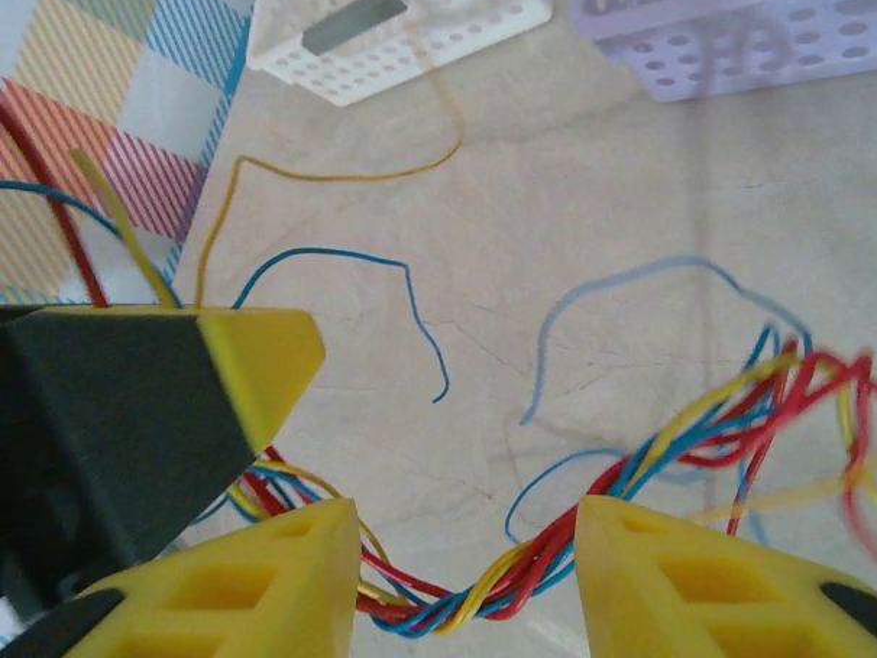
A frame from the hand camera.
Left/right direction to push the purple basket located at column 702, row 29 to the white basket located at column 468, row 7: left.
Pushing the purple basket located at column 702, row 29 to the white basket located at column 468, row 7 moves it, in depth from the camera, farther
